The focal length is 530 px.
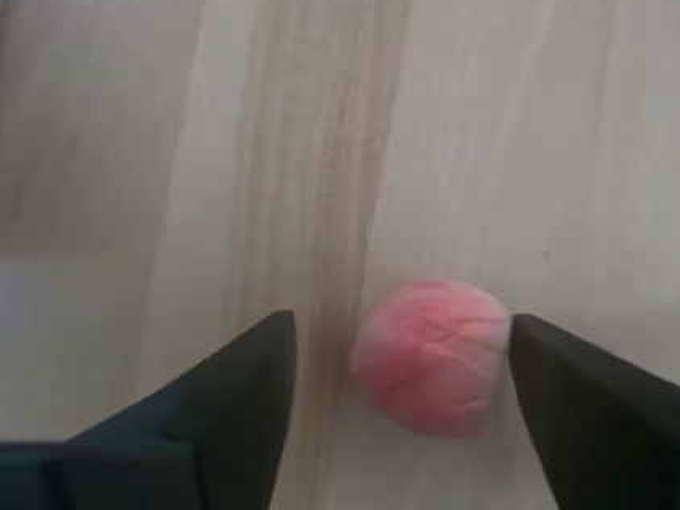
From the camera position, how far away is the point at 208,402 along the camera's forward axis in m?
0.067

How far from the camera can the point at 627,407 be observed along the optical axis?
6.4cm

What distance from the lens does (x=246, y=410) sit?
73mm

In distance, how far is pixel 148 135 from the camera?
0.122 m

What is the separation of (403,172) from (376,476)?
0.069 m

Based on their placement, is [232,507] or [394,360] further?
[394,360]

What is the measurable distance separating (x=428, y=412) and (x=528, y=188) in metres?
0.056

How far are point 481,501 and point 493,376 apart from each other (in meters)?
0.037

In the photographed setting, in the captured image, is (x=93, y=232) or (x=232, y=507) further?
(x=93, y=232)

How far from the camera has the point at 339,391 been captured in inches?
4.61

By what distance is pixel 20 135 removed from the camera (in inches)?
4.84

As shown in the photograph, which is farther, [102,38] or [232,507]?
[102,38]

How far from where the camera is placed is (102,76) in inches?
4.83

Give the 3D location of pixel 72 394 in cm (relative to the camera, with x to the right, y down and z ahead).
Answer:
(-6.0, 3.1, 11.9)

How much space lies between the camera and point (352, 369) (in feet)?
0.384

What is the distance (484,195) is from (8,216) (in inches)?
4.31

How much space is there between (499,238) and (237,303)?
0.201 ft

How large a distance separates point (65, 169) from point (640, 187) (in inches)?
5.22

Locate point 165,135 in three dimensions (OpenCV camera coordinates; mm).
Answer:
(-40, -28, 121)

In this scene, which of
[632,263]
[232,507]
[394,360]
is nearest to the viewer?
[232,507]

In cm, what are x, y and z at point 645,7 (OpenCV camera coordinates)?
(7.2, -5.8, 11.9)

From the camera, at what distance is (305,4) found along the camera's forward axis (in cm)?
12.2

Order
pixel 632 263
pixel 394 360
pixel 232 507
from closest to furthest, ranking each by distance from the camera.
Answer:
pixel 232 507
pixel 394 360
pixel 632 263
